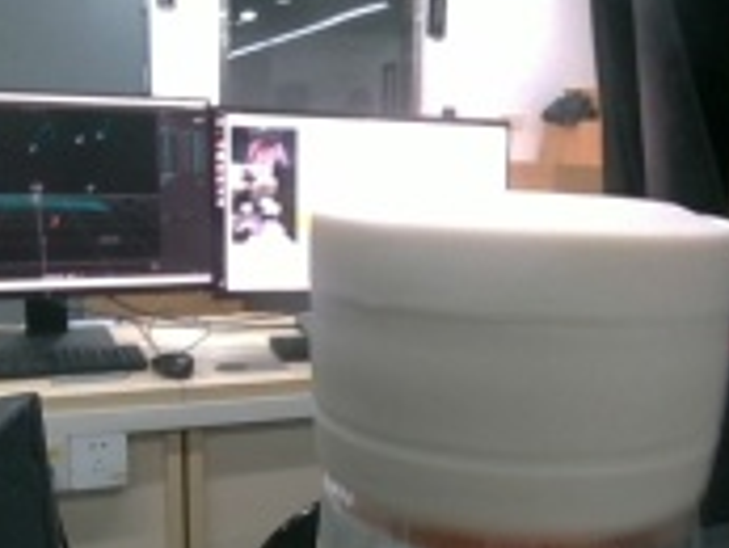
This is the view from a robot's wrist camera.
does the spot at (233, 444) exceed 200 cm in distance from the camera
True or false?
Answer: false
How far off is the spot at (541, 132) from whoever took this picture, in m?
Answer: 3.848 m or so.
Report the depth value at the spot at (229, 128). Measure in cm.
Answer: Maybe 169.4 cm.
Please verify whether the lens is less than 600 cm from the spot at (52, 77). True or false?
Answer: true
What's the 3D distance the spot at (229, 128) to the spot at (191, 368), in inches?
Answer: approx 18.0 in
